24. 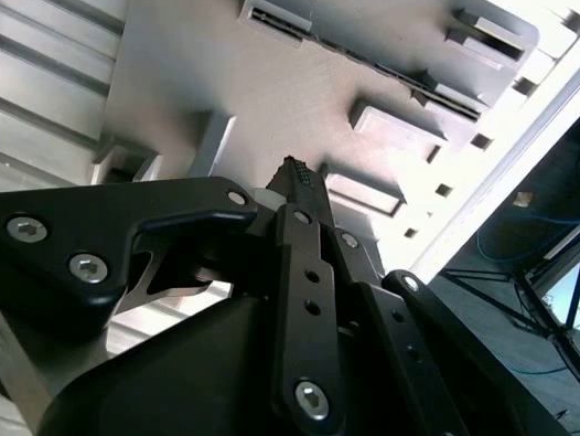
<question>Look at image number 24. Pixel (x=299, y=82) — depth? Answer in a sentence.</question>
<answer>I'd estimate 25.8 centimeters.</answer>
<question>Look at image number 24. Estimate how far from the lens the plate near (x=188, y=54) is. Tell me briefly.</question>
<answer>24.9 centimeters.</answer>
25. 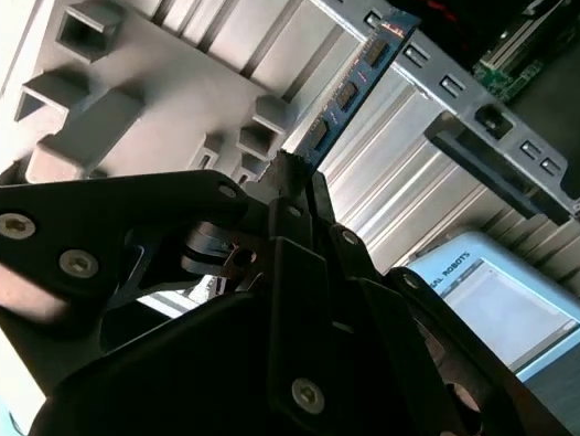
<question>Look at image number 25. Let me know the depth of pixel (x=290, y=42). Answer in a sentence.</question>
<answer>Pixel (x=290, y=42) sits about 34.1 centimeters away.</answer>
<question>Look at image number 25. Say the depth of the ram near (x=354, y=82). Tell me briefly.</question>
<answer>Roughly 15.3 centimeters.</answer>
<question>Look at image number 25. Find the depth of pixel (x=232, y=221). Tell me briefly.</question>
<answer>11.3 centimeters or so.</answer>
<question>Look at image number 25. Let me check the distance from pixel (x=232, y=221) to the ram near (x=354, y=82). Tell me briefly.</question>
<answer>~7.3 centimeters</answer>
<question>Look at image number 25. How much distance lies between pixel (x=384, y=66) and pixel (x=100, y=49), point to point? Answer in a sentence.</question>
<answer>It's about 25.9 centimeters.</answer>
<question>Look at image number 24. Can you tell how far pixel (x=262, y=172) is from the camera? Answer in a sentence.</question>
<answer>I'd estimate 28.9 centimeters.</answer>
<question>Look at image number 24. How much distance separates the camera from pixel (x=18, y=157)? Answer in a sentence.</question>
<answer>It's 28.8 centimeters away.</answer>
